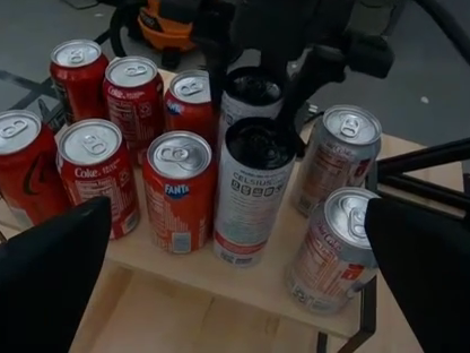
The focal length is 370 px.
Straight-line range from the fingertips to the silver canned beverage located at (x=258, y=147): 17 cm.
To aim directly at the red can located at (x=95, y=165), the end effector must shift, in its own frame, down.
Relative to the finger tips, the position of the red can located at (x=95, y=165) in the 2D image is higher.
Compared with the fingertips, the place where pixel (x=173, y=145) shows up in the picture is higher.
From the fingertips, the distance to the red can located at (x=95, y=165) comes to 22 cm.
